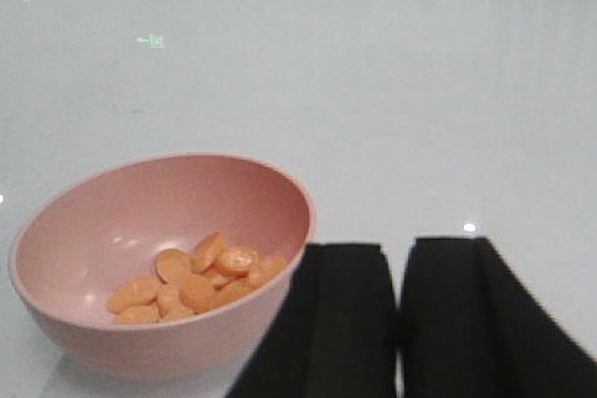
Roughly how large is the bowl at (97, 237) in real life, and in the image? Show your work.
Actual size ≈ 12.5 cm
Opposite edges: (31, 311), (314, 217)
Size in the image = √((314 − 31)² + (311 − 217)²) = 298 px
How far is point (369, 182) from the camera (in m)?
0.479
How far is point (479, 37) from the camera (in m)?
0.725
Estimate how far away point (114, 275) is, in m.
0.368
